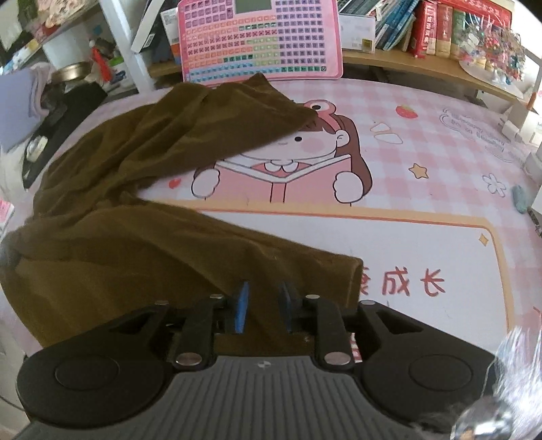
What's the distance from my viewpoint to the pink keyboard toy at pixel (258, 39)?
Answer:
Approximately 37.6 centimeters.
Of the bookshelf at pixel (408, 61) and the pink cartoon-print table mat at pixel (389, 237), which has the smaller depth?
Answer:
The pink cartoon-print table mat.
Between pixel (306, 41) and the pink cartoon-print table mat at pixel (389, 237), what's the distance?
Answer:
Approximately 37.7 centimeters.
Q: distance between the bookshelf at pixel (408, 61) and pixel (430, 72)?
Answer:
Approximately 5.0 centimeters.
